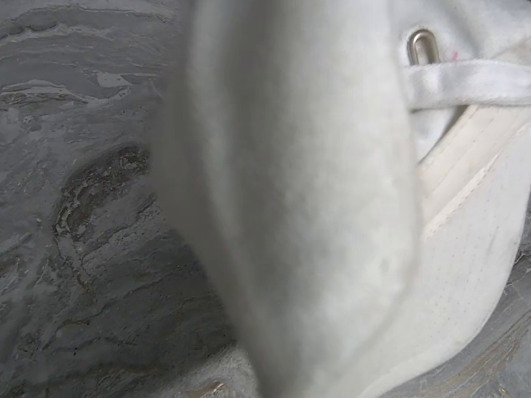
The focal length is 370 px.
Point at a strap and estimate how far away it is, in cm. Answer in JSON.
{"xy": [490, 85], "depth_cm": 14.9}
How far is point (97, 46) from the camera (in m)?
0.41
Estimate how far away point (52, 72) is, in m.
0.39
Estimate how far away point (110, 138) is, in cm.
37.0
